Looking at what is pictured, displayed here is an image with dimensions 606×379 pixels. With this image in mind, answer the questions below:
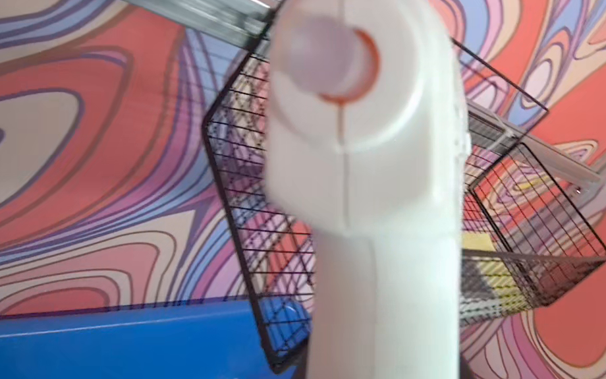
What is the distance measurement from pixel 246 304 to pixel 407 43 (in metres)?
0.526

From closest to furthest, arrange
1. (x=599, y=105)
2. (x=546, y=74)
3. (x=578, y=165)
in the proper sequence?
(x=546, y=74), (x=599, y=105), (x=578, y=165)

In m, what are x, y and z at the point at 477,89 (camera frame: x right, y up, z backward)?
(0.197, 0.104, -0.462)

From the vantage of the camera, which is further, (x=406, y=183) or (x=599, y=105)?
(x=599, y=105)

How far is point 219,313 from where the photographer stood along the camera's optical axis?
0.528m

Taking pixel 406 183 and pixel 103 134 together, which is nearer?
pixel 406 183

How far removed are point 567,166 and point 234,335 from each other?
52.1 cm

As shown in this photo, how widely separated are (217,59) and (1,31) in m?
0.115

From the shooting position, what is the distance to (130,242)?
1.390 feet

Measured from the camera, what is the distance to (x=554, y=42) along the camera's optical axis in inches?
17.85

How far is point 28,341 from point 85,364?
2.54 inches

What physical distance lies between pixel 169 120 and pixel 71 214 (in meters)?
0.102

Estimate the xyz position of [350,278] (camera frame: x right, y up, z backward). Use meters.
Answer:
(0.007, -0.011, -0.063)

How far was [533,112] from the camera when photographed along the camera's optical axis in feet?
1.783

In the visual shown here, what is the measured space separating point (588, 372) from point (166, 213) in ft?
2.536

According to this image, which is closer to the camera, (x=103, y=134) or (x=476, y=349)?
(x=103, y=134)

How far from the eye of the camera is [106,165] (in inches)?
13.70

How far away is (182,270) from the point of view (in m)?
0.489

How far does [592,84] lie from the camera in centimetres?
55.1

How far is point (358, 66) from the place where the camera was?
5.4 cm

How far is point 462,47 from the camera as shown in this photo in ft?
1.287

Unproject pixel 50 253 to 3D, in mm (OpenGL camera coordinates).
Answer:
(-190, -42, -393)

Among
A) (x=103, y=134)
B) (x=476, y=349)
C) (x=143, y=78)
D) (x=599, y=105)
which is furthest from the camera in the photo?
(x=476, y=349)
